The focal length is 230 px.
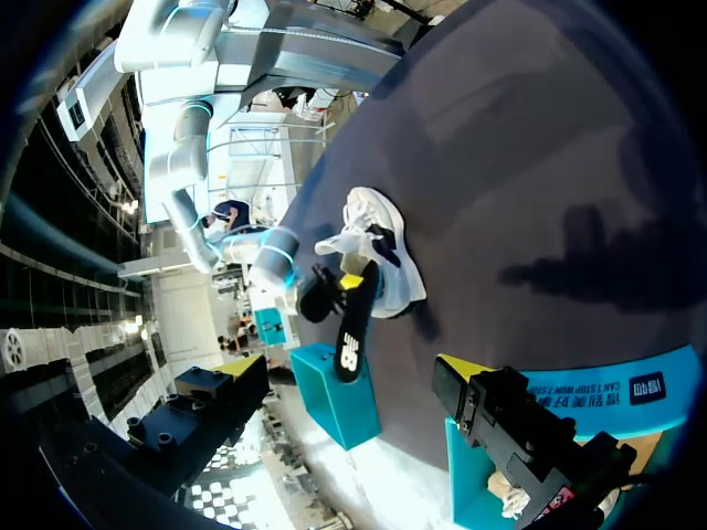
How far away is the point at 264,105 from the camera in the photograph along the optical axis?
7.936 ft

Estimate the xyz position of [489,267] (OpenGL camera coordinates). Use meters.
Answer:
(0.207, 0.004, -0.308)

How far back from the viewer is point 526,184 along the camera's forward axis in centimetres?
23.4

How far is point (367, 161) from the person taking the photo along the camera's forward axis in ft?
1.70

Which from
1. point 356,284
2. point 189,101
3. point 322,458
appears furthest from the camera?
point 322,458

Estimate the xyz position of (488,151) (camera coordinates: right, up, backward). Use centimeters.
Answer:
(20.3, 17.5, -27.0)

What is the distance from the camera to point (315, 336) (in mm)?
990

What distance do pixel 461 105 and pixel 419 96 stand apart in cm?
10.3

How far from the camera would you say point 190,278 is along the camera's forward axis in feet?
17.91

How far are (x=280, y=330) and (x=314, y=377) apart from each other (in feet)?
2.93

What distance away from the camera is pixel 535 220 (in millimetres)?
234

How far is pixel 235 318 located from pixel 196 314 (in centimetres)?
121.5

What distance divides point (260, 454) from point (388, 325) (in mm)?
8641

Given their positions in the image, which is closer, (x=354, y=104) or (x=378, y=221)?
(x=378, y=221)

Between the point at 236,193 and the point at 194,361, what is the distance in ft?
16.02

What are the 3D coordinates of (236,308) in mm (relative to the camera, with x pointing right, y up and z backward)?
(-3264, -1092, -6018)

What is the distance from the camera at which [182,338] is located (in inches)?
203.82

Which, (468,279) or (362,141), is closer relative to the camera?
(468,279)

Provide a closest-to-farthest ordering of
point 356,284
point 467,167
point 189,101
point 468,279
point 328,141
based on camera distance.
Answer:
point 467,167, point 468,279, point 356,284, point 189,101, point 328,141

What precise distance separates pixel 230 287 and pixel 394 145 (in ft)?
20.35

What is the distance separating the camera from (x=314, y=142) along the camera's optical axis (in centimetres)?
239.8

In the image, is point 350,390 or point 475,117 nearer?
point 475,117

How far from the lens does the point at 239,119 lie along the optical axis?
2.70 m
